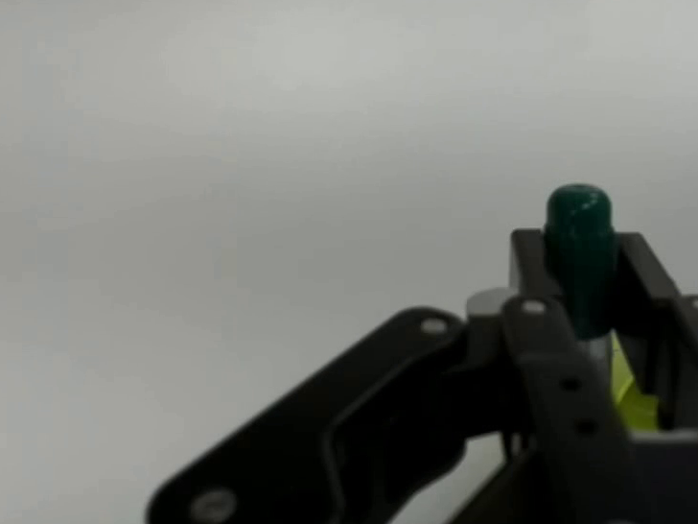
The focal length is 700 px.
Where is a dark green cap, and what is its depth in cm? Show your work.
Pixel: (581, 244)
Endpoints: (574, 184), (590, 338)
Size in pixels = √((590 - 574)² + (338 - 184)²) = 155 px
Real size ≈ 3.5 cm
Depth = focal length · real size / size in pixels = 700 · 3.5 / 155 = 15.8 cm
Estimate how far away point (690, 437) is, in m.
0.097
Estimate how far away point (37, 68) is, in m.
0.310
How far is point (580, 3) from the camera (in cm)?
37.8
